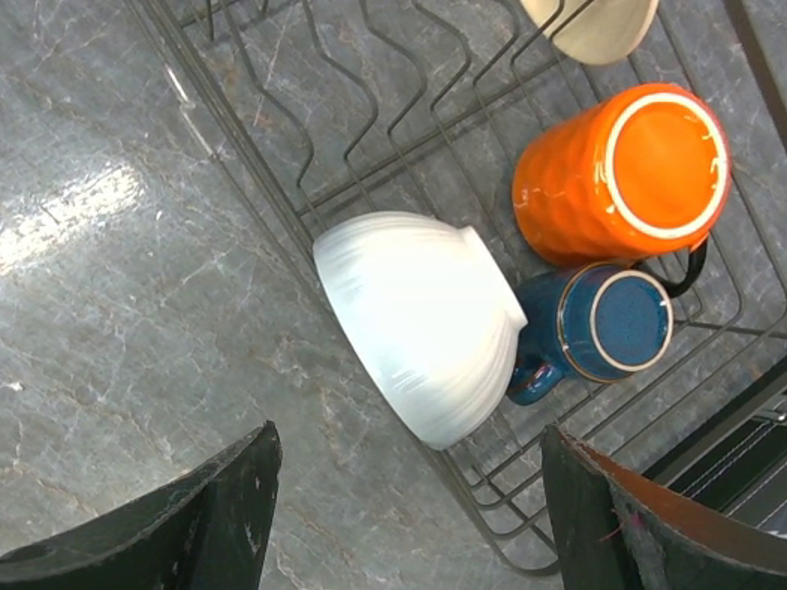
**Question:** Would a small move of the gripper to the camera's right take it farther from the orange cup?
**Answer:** no

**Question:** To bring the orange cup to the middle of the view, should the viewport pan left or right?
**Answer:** right

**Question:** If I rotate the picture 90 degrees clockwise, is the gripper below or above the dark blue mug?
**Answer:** above

